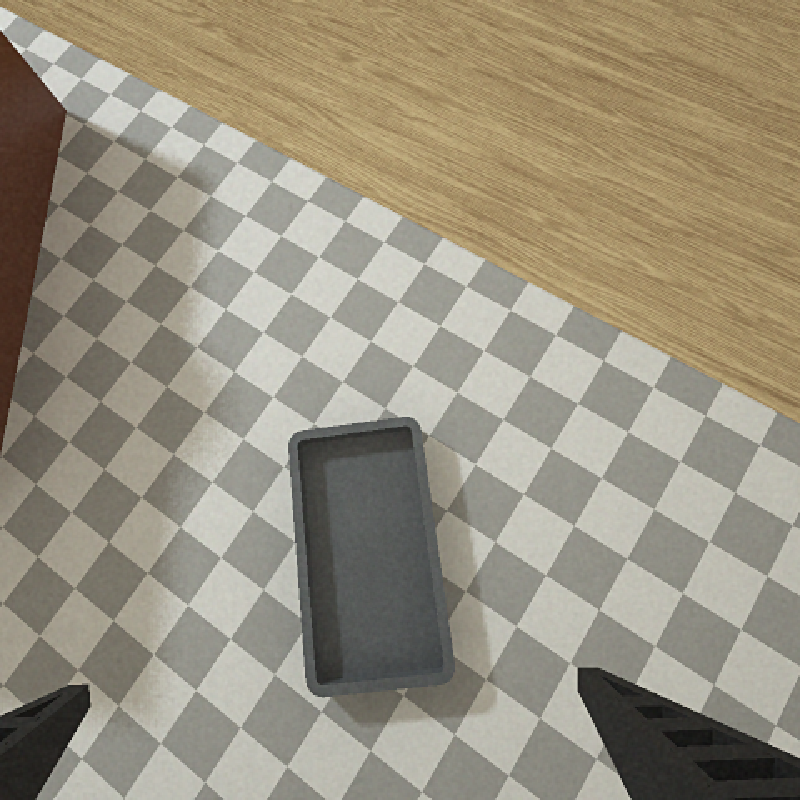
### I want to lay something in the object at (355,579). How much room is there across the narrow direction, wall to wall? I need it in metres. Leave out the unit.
0.04

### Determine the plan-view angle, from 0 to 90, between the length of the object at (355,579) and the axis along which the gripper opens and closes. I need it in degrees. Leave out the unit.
85

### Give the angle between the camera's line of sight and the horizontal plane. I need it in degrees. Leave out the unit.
75

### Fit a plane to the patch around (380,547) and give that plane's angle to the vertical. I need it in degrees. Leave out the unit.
90

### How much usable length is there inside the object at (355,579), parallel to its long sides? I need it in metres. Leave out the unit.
0.08

